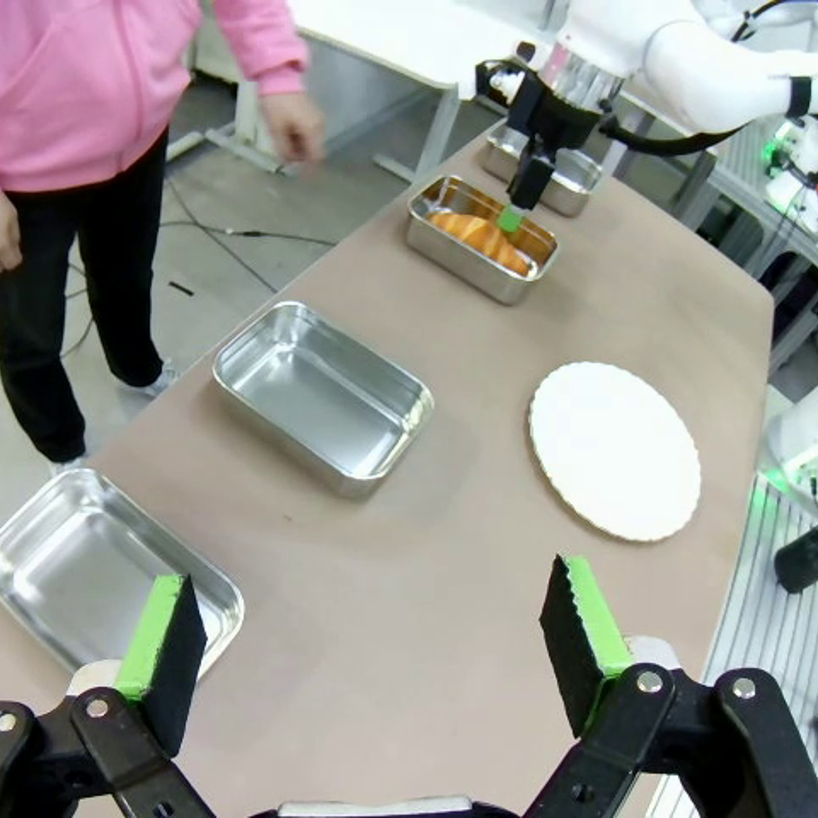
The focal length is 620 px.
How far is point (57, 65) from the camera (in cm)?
60.3
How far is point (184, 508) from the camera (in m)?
0.516
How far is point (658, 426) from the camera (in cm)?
65.4
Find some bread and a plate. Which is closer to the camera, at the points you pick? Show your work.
Bread: at (474, 230), depth: about 73.0 cm
Plate: at (616, 447), depth: about 62.7 cm
Comparison: 62.7 < 73.0
Answer: plate
